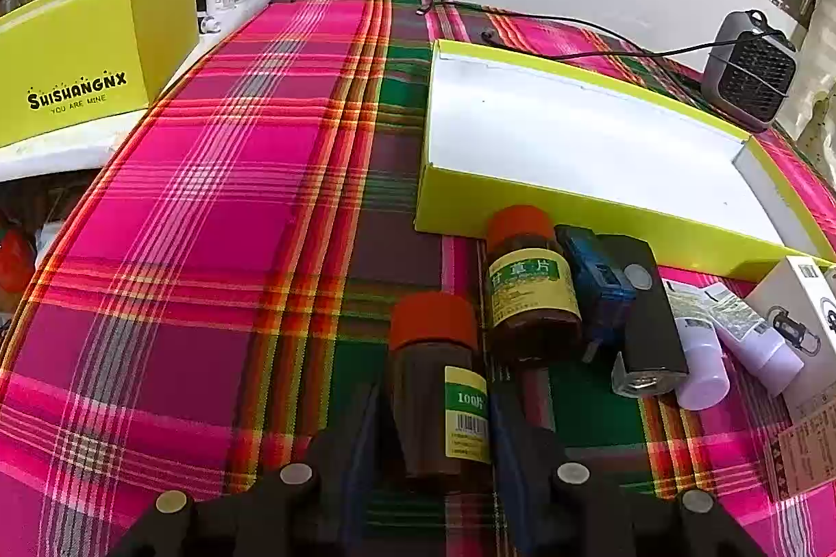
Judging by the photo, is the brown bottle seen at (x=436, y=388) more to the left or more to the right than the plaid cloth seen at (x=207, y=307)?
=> right
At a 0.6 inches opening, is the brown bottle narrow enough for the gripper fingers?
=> no
